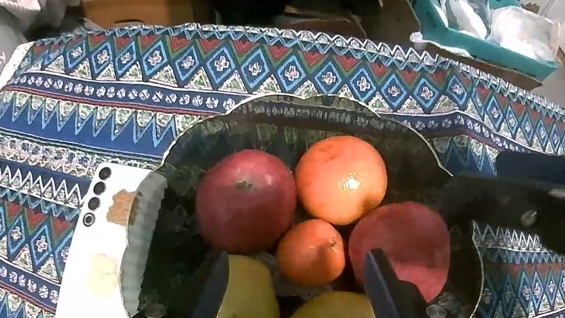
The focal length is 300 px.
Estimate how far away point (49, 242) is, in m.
0.19
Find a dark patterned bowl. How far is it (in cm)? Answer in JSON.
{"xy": [247, 107], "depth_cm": 22.8}
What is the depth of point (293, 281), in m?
0.18
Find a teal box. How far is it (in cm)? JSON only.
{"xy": [465, 12], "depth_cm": 41.8}
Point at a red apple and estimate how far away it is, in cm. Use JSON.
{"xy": [246, 198], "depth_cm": 17.8}
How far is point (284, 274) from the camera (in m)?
0.19
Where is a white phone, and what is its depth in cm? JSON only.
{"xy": [99, 237], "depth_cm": 19.7}
